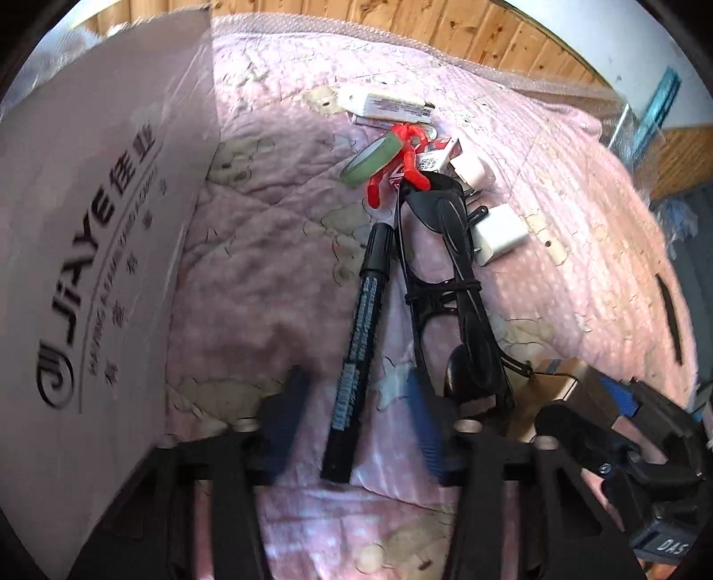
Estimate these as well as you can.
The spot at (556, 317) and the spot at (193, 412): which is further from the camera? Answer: the spot at (556, 317)
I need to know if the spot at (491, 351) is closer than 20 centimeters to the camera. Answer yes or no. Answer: yes
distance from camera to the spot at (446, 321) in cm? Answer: about 14.8 centimeters
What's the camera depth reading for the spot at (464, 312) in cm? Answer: about 12.5 centimeters
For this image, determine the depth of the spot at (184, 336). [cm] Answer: about 11.6 centimeters
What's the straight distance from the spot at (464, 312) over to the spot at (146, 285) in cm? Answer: about 15.2 centimeters
